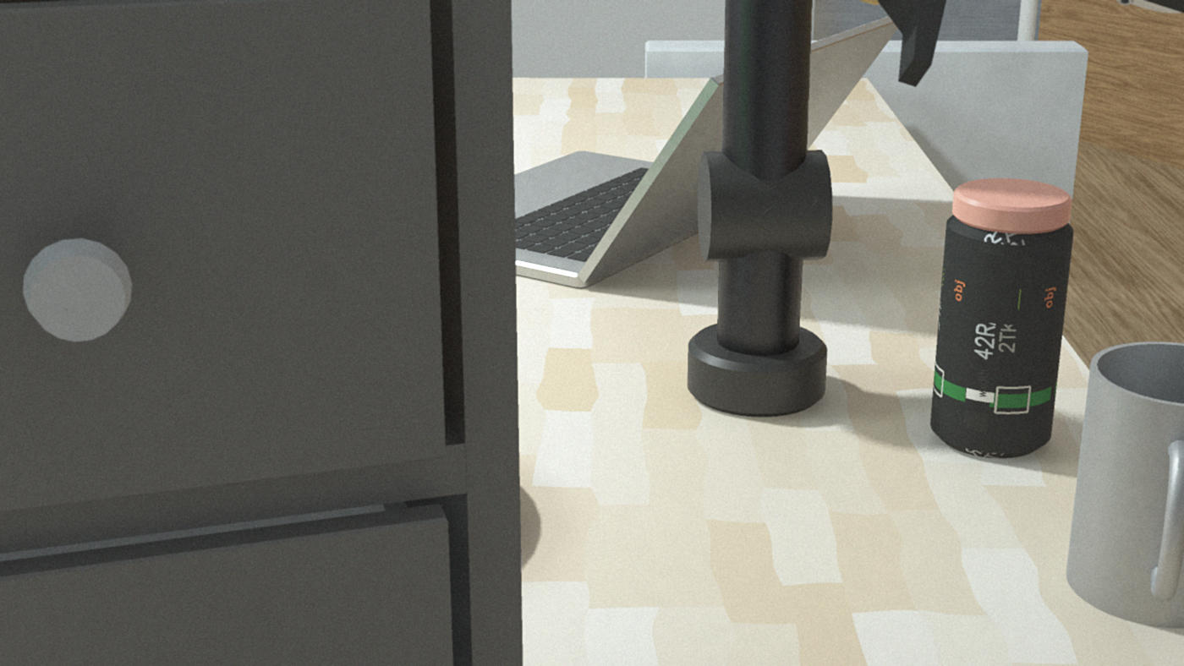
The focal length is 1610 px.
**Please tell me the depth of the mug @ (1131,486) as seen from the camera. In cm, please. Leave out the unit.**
74.3

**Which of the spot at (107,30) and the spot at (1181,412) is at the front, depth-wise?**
spot at (107,30)

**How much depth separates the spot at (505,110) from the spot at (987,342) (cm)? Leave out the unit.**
42.5

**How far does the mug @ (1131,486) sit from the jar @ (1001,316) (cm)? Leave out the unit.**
17.5

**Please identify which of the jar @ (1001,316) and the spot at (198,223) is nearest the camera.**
spot at (198,223)

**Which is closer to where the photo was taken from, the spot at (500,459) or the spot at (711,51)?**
spot at (500,459)

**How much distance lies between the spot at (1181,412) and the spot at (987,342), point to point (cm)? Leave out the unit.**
19.2

